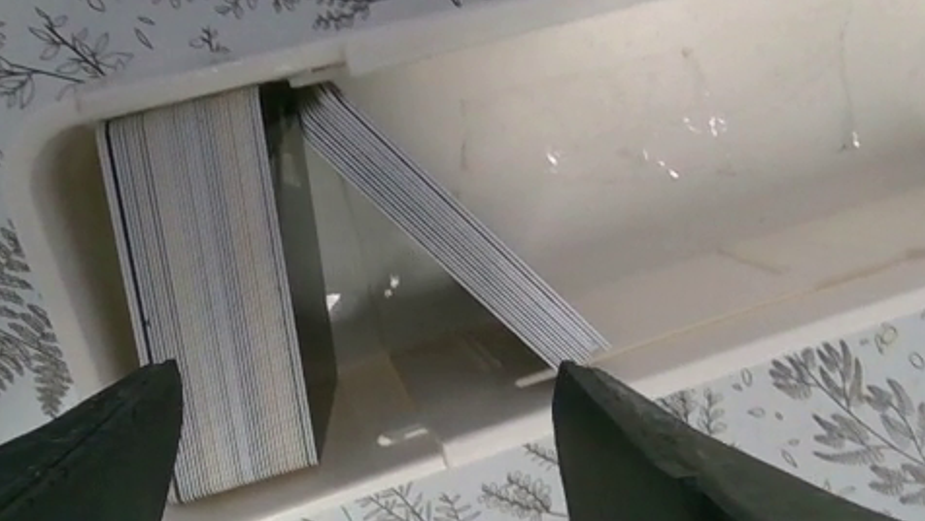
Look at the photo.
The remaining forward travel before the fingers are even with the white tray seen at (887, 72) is 13.0 cm.
